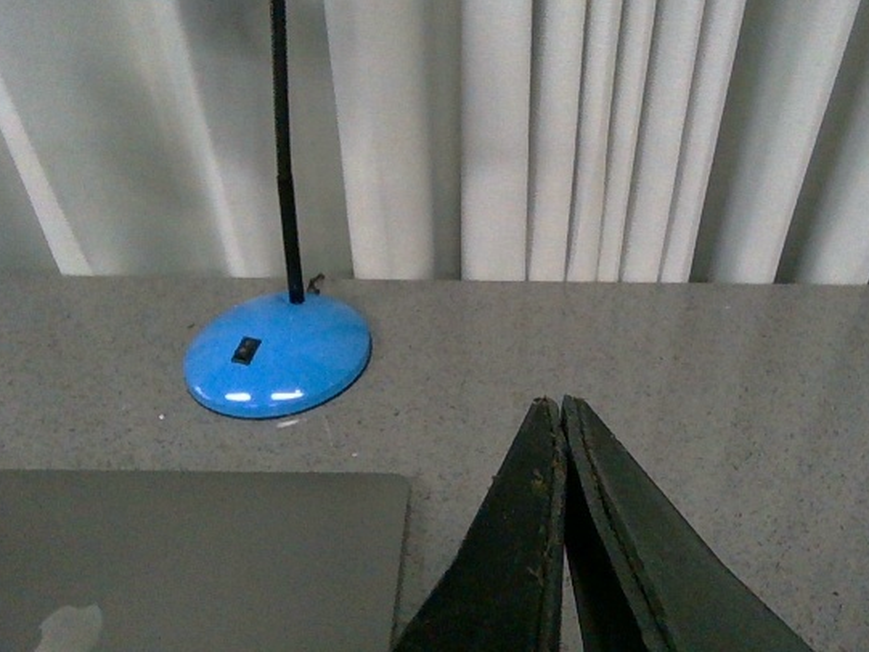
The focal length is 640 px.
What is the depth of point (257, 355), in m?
0.46
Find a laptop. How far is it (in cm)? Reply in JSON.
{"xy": [108, 559], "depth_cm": 34.5}
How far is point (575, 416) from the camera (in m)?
0.09
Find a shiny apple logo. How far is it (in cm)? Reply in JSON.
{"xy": [65, 623], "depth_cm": 31.4}
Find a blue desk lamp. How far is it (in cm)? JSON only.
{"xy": [280, 354], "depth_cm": 46.7}
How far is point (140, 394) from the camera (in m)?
0.47
